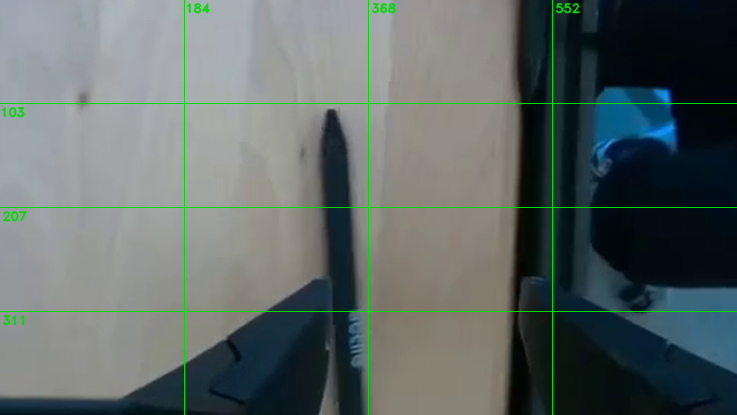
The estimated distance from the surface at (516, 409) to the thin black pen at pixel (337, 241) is 3 in.
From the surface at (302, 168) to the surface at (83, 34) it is 3 in.
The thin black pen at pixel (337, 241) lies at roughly 6 in from the camera.
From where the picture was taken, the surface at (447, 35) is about 7 in away.
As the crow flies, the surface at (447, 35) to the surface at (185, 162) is 4 in.
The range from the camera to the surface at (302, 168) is 6 in.
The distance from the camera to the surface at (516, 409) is 7 in.
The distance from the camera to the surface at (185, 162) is 6 in.
